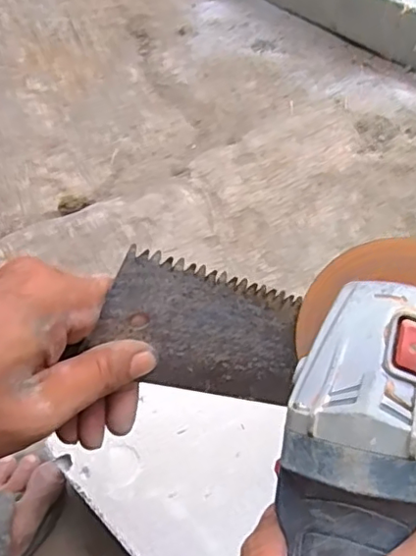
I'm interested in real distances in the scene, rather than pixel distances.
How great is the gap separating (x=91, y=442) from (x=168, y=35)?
2.783 ft

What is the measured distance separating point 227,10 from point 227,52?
0.109 meters

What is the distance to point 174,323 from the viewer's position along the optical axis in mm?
292

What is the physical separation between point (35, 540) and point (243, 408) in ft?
0.764

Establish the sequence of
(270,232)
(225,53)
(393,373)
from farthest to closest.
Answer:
(225,53)
(270,232)
(393,373)

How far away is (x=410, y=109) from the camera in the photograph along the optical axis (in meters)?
0.794

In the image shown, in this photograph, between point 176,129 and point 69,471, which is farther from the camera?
point 176,129

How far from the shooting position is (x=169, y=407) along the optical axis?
50.3 centimetres

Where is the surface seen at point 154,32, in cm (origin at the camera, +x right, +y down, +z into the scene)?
(-8.8, -41.5, 101.5)

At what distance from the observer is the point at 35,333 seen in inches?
9.57

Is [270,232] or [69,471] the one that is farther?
[270,232]

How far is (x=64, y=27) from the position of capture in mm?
1020

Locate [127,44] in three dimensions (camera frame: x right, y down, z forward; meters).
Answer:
(-0.133, -0.393, 1.013)

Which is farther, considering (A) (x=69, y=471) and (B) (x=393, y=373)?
(A) (x=69, y=471)

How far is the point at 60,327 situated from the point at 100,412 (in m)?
0.069

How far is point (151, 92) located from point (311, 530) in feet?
2.692

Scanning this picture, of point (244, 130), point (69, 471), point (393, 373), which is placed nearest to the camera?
point (393, 373)

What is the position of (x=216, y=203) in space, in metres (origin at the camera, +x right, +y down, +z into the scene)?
(0.012, -0.095, 0.759)

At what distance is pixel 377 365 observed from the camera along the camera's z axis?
0.229 m

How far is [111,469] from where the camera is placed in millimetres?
481

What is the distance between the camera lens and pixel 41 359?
0.819ft

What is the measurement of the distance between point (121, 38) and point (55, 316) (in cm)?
88.4

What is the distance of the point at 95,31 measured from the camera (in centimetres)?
102.4
